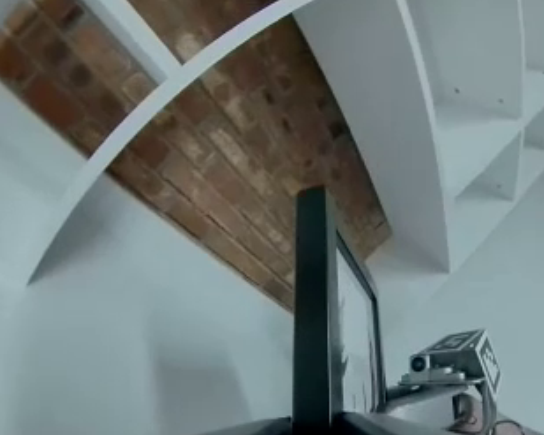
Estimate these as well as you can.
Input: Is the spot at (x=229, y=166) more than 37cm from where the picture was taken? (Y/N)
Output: Y.
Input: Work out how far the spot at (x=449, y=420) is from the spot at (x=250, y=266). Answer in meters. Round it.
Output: Roughly 0.68m.
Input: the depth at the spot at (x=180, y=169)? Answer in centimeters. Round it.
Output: Roughly 61cm.
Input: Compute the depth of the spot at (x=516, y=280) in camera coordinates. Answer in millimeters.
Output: Roughly 597mm.
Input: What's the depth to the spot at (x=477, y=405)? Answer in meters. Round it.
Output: Roughly 0.16m.
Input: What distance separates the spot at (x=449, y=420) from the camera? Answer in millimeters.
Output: Roughly 143mm.
